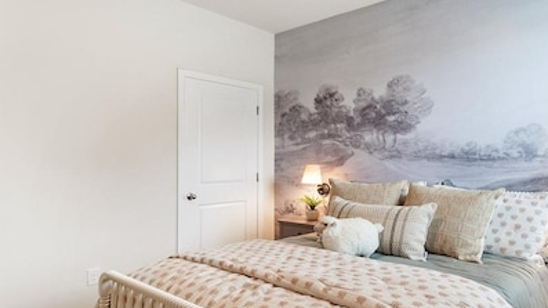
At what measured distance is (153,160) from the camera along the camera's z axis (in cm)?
332

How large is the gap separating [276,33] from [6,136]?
2769mm

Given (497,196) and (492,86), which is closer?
(497,196)

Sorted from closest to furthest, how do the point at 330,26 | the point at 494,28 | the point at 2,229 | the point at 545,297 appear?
the point at 545,297, the point at 2,229, the point at 494,28, the point at 330,26

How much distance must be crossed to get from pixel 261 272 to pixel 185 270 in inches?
15.2

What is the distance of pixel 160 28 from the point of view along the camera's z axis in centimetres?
340

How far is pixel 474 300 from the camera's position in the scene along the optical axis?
5.11 feet

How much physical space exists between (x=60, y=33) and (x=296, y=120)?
7.34 ft

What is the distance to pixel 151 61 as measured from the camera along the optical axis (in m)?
3.33

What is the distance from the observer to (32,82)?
8.74 ft

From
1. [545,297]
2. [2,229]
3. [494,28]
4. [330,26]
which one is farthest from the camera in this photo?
[330,26]

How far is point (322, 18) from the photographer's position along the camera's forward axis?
3.96 metres

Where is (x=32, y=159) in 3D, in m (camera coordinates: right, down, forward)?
(-1.58, 0.04, 2.65)

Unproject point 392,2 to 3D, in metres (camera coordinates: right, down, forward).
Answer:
(1.00, -1.28, 3.49)

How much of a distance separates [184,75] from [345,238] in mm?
2046

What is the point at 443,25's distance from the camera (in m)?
3.20

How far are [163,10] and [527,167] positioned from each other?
9.84ft

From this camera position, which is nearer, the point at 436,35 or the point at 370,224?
the point at 370,224

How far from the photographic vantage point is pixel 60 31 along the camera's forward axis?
2.80 meters

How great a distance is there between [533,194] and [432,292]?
141cm

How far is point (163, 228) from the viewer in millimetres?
3381

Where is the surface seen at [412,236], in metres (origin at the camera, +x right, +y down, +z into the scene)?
(0.79, 0.48, 2.35)
